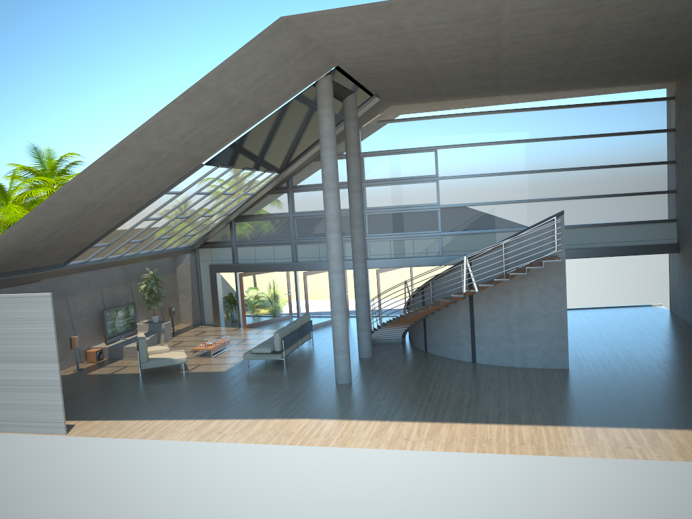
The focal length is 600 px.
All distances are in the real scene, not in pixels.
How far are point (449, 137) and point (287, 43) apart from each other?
9325 millimetres

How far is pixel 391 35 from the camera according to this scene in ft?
36.4

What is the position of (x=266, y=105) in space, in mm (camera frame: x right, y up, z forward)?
(-1712, 3314, 12917)

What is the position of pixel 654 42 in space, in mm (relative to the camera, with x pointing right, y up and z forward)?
(6659, 4675, 12935)

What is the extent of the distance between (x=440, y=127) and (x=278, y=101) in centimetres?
742

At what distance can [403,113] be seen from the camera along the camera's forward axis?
2060cm

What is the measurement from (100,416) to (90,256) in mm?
4989

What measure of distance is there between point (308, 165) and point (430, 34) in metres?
9.42

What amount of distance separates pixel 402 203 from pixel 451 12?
9.70 meters

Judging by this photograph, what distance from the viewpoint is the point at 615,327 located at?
1764cm

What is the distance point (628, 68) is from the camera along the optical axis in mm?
15499

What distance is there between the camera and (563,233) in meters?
13.5

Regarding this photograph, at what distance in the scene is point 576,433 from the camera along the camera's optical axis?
32.9ft

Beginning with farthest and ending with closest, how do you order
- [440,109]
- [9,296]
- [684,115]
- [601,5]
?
[440,109], [684,115], [9,296], [601,5]

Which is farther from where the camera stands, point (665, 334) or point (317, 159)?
point (317, 159)

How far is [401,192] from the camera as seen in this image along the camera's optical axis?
63.5 ft

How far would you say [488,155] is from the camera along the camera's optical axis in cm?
1881

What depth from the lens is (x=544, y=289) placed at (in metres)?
13.7

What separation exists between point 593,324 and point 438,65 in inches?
373

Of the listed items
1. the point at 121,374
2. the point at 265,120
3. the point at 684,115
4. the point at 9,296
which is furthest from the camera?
the point at 684,115

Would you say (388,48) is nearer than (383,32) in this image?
No

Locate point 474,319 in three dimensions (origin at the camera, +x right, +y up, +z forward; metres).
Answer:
(3.14, -1.46, 14.61)

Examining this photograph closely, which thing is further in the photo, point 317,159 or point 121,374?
point 317,159
